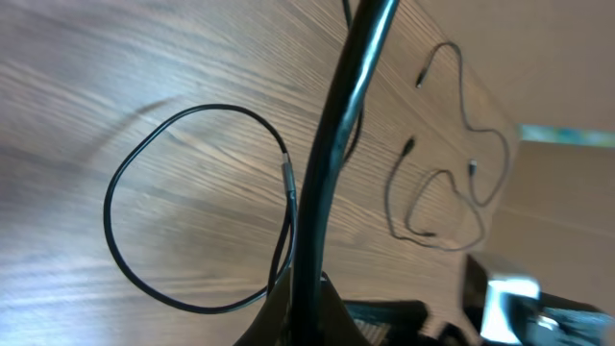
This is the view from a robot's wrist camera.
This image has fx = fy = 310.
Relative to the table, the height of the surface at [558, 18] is eighteen centimetres.
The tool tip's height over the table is thirty-one centimetres.
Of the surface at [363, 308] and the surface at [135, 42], the surface at [363, 308] is higher.
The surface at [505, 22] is eleven centimetres above the table.
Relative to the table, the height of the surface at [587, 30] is twenty-one centimetres.
